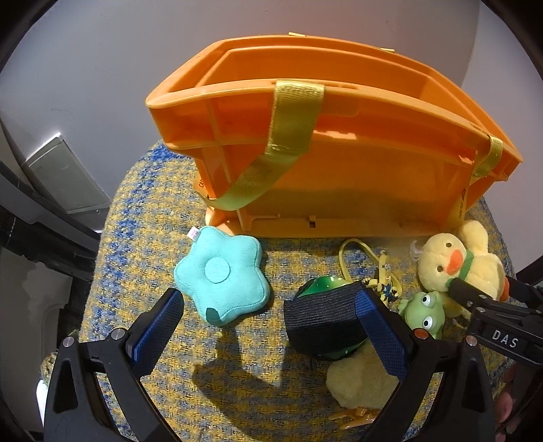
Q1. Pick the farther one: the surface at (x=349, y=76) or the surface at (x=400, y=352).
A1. surface at (x=349, y=76)

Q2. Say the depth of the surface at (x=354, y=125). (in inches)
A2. 4.1

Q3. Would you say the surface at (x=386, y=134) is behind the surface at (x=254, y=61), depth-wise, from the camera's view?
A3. no

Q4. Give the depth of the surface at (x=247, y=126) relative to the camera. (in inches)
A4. 4.2

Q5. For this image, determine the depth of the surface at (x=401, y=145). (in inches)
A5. 4.1

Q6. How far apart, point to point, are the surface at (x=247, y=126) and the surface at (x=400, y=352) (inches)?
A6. 5.2

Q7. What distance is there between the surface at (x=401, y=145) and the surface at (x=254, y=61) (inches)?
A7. 8.2

